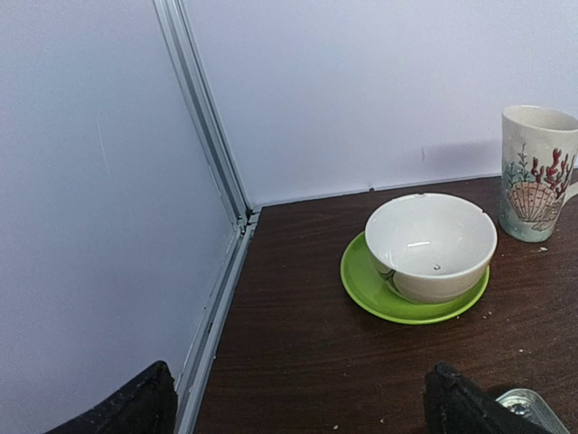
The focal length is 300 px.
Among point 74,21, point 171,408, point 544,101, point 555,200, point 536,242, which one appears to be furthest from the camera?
point 544,101

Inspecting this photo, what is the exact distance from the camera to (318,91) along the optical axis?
1.355 ft

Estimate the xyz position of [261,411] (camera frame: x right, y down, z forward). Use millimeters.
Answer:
(-28, 149, 212)

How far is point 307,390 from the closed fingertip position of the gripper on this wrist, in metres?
0.151

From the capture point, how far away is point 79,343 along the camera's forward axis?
179 millimetres

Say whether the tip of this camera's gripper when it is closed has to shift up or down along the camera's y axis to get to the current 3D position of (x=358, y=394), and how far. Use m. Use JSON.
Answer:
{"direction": "down", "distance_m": 0.078}

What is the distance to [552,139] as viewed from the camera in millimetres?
205

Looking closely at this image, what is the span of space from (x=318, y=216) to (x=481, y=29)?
14.81 inches

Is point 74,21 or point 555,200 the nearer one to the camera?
point 74,21

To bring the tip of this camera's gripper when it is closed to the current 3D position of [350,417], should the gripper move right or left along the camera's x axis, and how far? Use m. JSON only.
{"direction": "right", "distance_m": 0.039}

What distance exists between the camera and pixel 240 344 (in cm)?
27.5

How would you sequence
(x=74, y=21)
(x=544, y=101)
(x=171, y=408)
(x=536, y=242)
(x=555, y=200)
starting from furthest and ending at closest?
(x=544, y=101), (x=536, y=242), (x=555, y=200), (x=74, y=21), (x=171, y=408)

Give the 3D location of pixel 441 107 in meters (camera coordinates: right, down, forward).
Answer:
(0.218, -0.178, 0.399)

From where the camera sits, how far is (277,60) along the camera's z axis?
39.2cm

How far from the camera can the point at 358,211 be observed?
0.420m

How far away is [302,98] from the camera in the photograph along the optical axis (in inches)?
16.55

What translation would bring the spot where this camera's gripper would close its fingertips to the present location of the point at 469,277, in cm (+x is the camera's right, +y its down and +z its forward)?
(12.9, -1.4, 10.9)

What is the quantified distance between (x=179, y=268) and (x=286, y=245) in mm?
138

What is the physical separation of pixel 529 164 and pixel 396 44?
246mm

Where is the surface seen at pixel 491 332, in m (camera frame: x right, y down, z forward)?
(0.169, 0.092, 0.216)

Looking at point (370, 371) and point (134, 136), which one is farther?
point (134, 136)

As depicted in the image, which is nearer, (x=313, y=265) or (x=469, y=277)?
(x=469, y=277)

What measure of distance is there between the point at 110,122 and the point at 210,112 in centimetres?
19.9

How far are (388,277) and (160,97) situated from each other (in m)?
0.337

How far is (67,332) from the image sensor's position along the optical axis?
171 mm

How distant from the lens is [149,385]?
0.250ft
